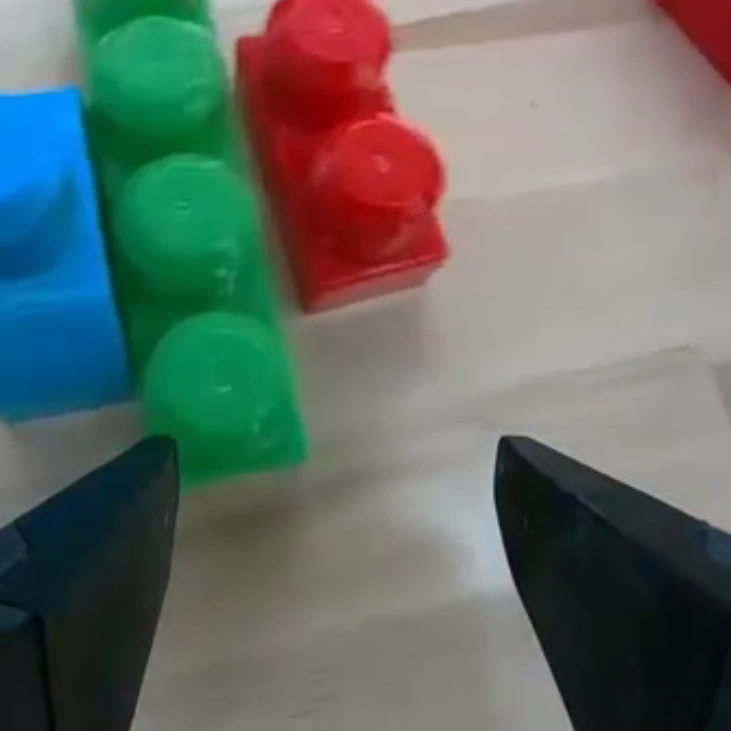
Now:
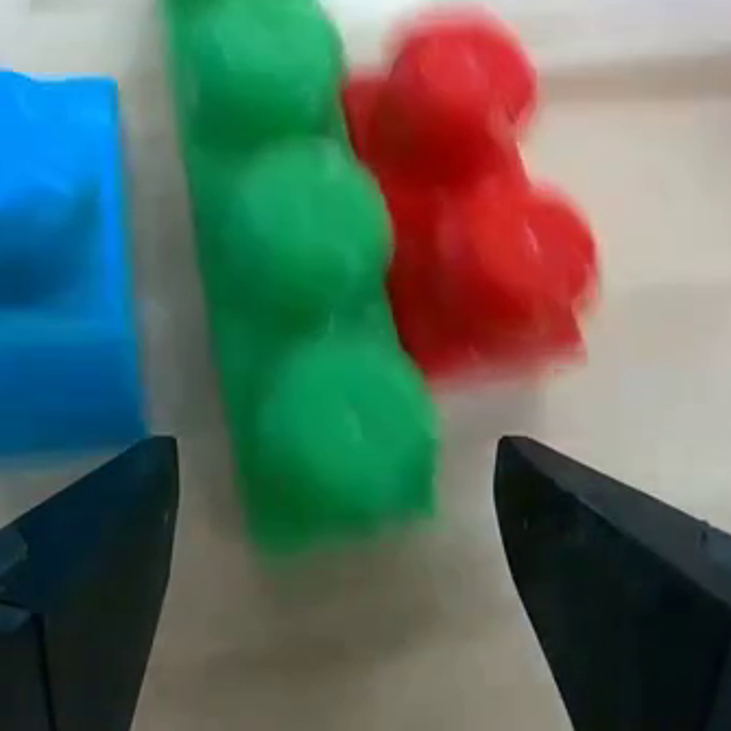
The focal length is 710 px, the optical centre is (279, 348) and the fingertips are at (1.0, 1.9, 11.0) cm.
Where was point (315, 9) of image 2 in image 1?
[202, 22]
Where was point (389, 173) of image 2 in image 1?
[275, 120]
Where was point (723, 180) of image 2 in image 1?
[585, 99]
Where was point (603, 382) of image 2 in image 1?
[477, 280]
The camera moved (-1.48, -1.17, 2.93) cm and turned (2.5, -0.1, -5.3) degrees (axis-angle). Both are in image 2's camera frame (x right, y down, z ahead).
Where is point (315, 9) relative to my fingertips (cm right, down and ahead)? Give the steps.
Match in image 1: (202, 22)
Lens distortion: small
With the camera's turn undone = (202, 22) rotated by (-2.5, 0.1, 5.3) degrees = (233, 53)
Shift in x = 233 − 315 = -82 px
Pixels from centre = 233 − 279 = -46 px
Depth = (focal length × move right − pixels from centre × move ahead) ÷ shift = (710 × (-1.48) − (-46) × 2.93) ÷ (-82) = (-1050.8 − (-134.78)) ÷ (-82) = -916.02 ÷ (-82) = 11.2 cm
Right of the camera = (x − centre x) × depth ÷ focal length = (315 − 279) × 11.2 ÷ 710 = 0.6 cm
Down from the camera = (y − centre y) × depth ÷ focal length = (9 − 348) × 11.2 ÷ 710 = -5.3 cm
From the fingertips = (right, down, depth) − fingertips = (0.6, -5.3, 11.2) − (1.0, 1.9, 11.0) = (-0.4, -7.2, 0.2) cm
Between the fingers? no
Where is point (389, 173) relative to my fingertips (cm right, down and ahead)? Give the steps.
Match in image 1: (275, 120)
Lens distortion: small
With the camera's turn undone = (275, 120) rotated by (-2.5, 0.1, 5.3) degrees = (296, 154)
Shift in x = 296 − 389 = -93 px
Pixels from centre = 296 − 279 = 17 px
Depth = (focal length × move right − pixels from centre × move ahead) ÷ shift = (710 × (-1.48) − 17 × 2.93) ÷ (-93) = (-1050.8 − 49.81) ÷ (-93) = -1100.61 ÷ (-93) = 11.8 cm
Right of the camera = (x − centre x) × depth ÷ focal length = (389 − 279) × 11.8 ÷ 710 = 1.8 cm
Down from the camera = (y − centre y) × depth ÷ focal length = (173 − 348) × 11.8 ÷ 710 = -2.9 cm
From the fingertips = (right, down, depth) − fingertips = (1.8, -2.9, 11.8) − (1.0, 1.9, 11.0) = (0.8, -4.8, 0.8) cm
Between the fingers? no
